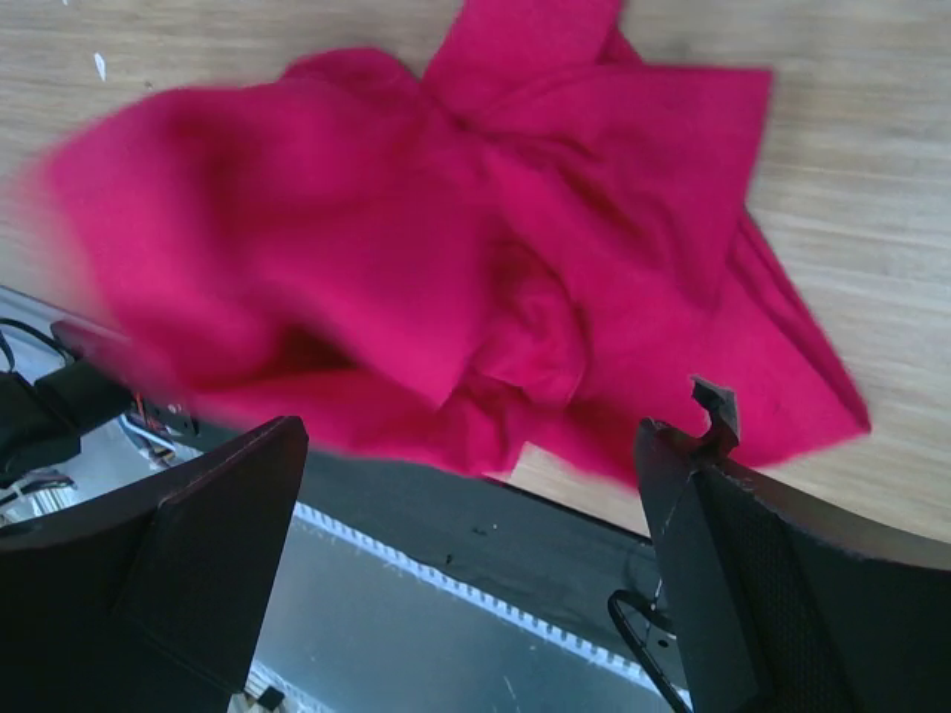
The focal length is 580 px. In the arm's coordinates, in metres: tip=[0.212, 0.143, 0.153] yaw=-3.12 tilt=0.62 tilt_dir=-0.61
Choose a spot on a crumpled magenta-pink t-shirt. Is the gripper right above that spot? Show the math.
Crumpled magenta-pink t-shirt: at (476, 268)
Going straight down, the gripper lands at: (619, 273)
Gap right in the picture ≈ -0.058 m
Gap up in the picture ≈ -0.004 m
Picture right, in the arm's axes = (cos(yaw), sin(yaw)) = (cos(-3.12), sin(-3.12)) = (-1.000, -0.022)
Picture up, in the arm's axes = (-sin(yaw), cos(yaw)) = (0.022, -1.000)
Move = gap right * picture right + gap up * picture up = -0.058 * (-1.000, -0.022) + (-0.004) * (0.022, -1.000) = (0.058, 0.005) m
New position = tip + move = (0.212, 0.143) + (0.058, 0.005) = (0.270, 0.148) m
Distance to move = sqrt(0.058^2 + 0.005^2) = 0.058 m
Lined up (within 0.02 m)? 0.058 >= 0.02, so no
